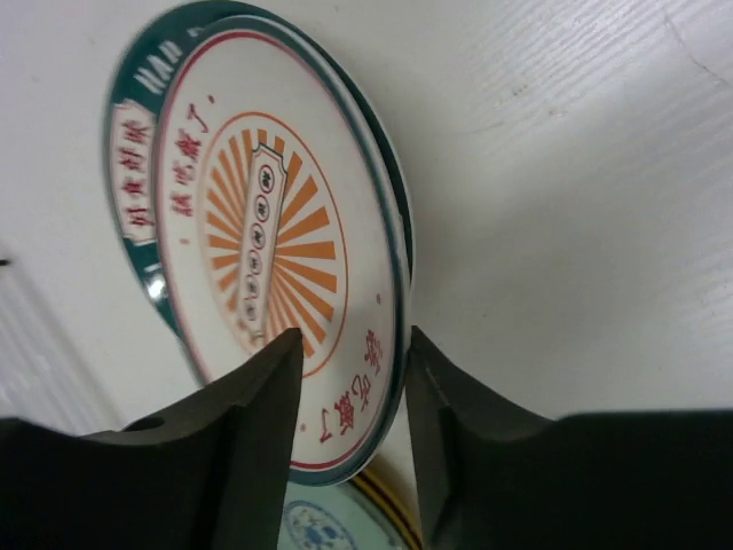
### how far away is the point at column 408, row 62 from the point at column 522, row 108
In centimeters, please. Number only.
4.4

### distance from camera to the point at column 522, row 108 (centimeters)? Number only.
14.9

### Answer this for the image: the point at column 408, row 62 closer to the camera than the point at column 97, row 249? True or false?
true

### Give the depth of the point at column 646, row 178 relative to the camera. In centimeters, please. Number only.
13.9

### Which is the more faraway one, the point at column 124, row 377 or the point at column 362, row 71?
point at column 124, row 377

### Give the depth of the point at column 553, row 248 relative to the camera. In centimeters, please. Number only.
16.0

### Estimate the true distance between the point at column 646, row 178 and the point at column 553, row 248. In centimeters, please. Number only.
3.6

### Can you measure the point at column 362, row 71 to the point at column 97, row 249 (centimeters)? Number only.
22.1

